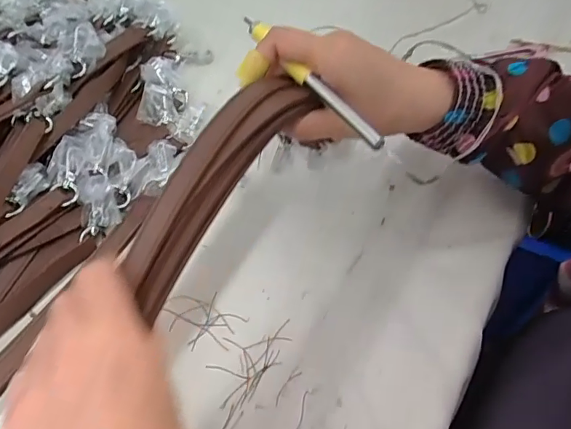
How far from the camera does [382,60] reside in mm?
323

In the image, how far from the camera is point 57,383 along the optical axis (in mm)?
189

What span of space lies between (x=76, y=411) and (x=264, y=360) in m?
0.170

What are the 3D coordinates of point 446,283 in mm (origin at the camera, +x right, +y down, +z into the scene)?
(121, 52, 371)

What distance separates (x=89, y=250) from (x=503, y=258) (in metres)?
0.327

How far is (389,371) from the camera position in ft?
1.087

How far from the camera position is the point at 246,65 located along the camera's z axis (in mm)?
307

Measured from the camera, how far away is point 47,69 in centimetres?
42.6

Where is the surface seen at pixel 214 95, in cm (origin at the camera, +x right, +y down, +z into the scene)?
(-7.6, -12.8, 51.8)

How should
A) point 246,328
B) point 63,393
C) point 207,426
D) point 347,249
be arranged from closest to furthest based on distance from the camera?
point 63,393 < point 207,426 < point 246,328 < point 347,249

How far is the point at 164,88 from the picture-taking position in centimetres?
48.3

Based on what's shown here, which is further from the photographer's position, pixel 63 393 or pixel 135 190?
pixel 135 190

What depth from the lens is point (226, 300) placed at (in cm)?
36.4

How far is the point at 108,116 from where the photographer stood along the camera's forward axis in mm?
463

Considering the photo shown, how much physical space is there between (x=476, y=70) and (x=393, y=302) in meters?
0.171

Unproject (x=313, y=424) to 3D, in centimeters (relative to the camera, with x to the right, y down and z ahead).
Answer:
(1.8, 13.6, 31.2)

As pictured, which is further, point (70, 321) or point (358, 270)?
point (358, 270)

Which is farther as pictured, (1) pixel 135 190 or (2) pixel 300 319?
(1) pixel 135 190

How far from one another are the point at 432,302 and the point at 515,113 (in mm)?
143

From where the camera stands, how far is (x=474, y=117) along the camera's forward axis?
32.5 cm

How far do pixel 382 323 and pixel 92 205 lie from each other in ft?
0.795

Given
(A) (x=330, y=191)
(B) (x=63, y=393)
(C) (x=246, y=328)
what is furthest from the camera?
(A) (x=330, y=191)

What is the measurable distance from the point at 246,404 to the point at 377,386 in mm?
88
